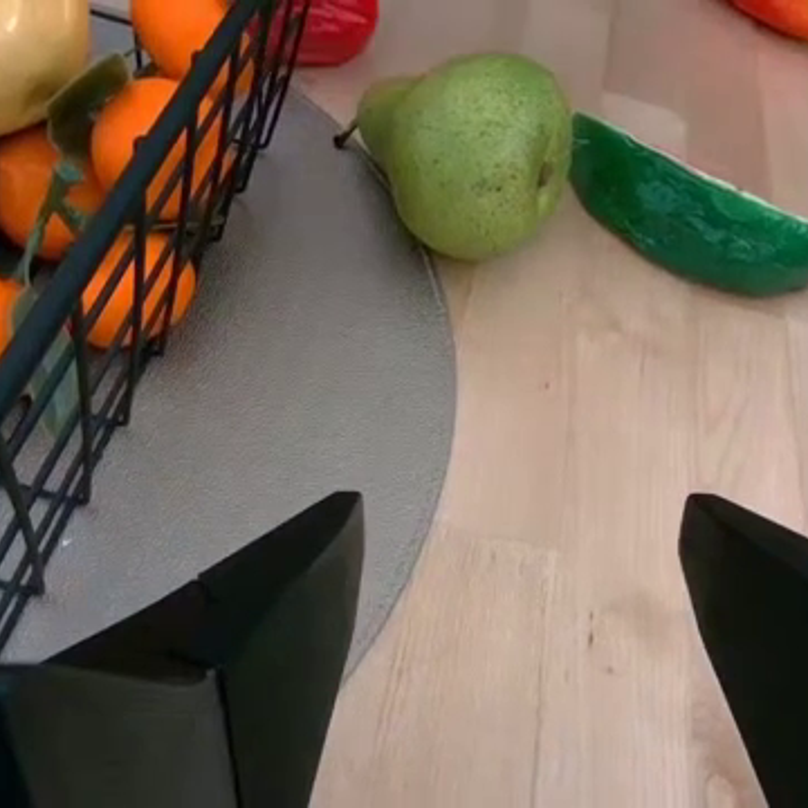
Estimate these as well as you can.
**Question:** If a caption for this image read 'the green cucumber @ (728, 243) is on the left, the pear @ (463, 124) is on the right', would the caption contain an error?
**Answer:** yes

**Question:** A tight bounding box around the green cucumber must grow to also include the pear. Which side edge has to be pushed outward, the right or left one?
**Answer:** left

